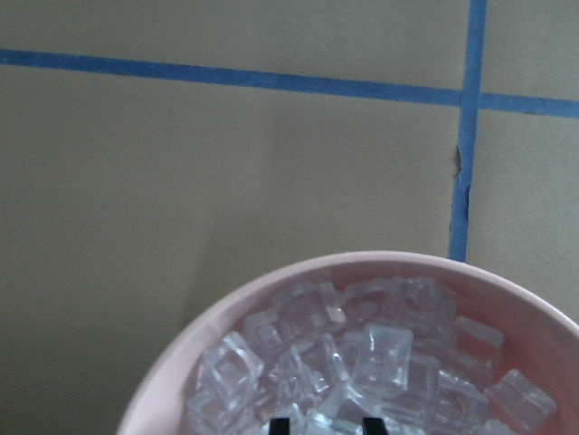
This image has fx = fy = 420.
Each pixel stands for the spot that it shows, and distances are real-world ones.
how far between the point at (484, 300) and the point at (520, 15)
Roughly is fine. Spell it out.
Nineteen centimetres.
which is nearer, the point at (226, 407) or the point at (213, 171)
The point at (226, 407).
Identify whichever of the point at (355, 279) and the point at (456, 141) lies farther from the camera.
The point at (456, 141).
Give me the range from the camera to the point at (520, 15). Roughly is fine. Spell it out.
Twenty-five centimetres.
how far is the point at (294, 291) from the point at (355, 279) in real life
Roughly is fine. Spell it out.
Three centimetres.
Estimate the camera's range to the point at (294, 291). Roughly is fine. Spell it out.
Eighteen centimetres.
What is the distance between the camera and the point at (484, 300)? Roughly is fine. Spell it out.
Seventeen centimetres.
